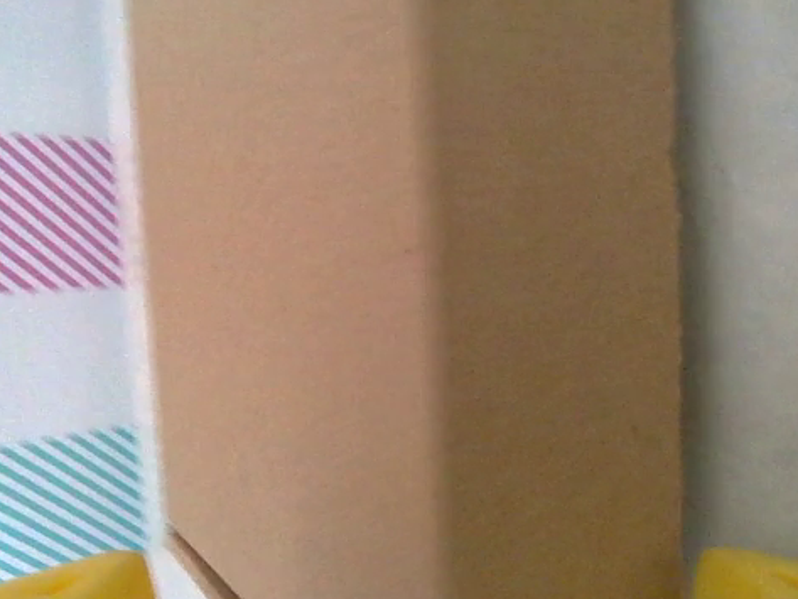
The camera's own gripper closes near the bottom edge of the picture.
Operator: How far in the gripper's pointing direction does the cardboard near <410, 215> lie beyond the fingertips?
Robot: ~0.2 inches
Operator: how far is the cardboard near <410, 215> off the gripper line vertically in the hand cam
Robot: up by 2.0 inches
